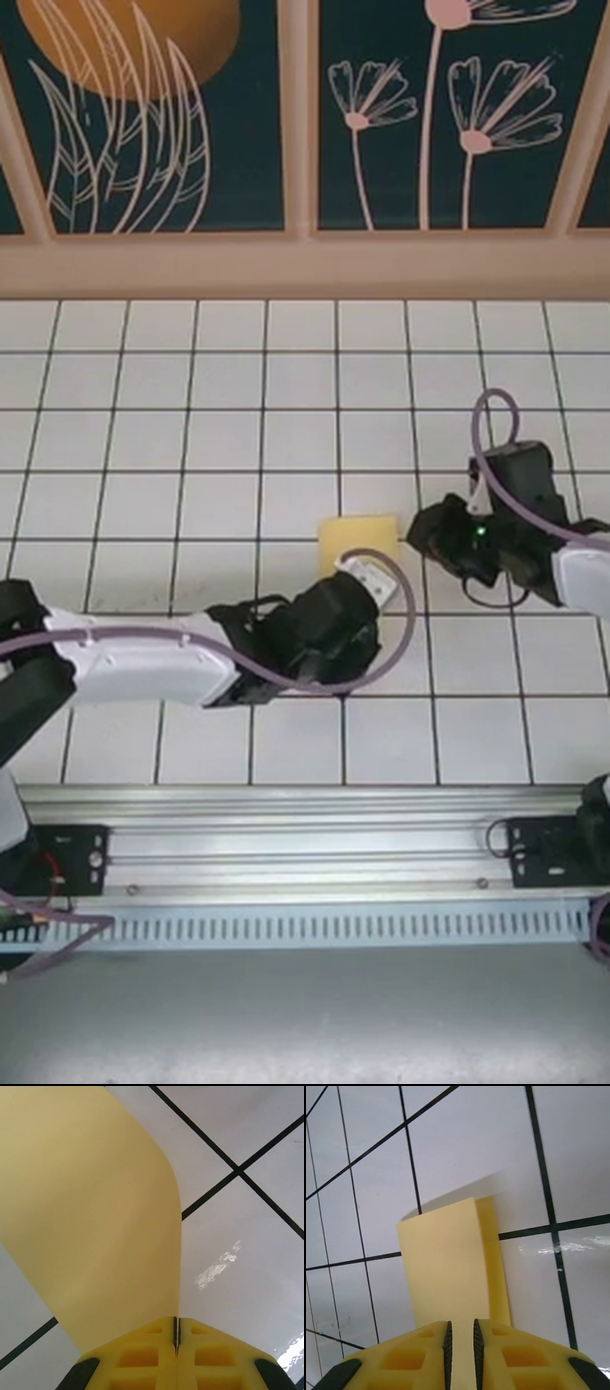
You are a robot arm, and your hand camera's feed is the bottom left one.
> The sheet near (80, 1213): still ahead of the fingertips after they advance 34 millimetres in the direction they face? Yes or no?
yes
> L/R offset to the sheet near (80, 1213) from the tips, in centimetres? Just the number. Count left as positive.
5.3
